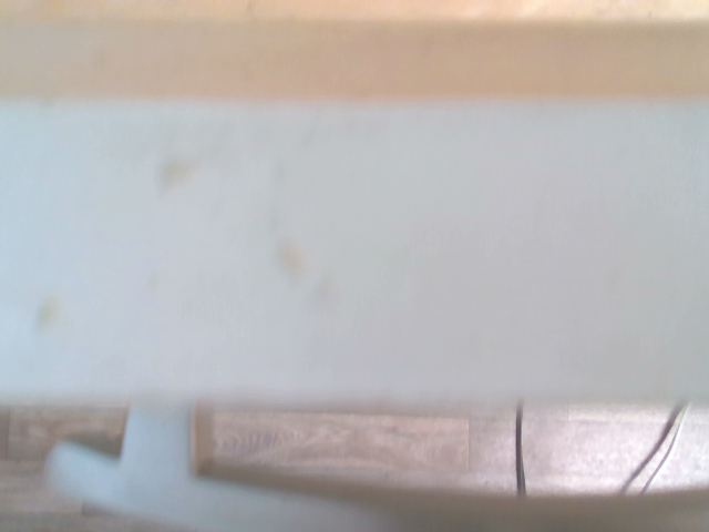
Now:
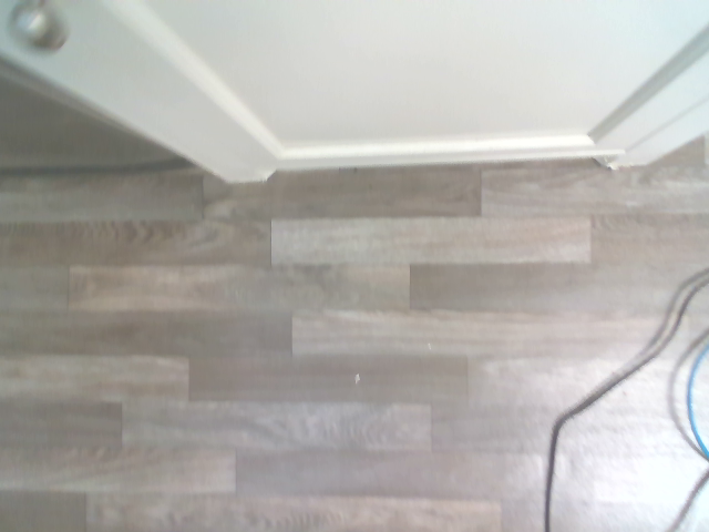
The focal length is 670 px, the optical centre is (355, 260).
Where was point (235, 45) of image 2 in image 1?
out of view
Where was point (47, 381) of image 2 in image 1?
out of view
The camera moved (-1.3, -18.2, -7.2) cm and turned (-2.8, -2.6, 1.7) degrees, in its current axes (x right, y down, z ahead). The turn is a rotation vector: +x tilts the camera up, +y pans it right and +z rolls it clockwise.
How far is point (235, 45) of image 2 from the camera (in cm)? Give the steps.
Same point in image 1: out of view, so can't triangulate
Depth ~ 50.1 cm
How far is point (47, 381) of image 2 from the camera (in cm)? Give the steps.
Same point in image 1: out of view, so can't triangulate
Depth ~ 97.8 cm
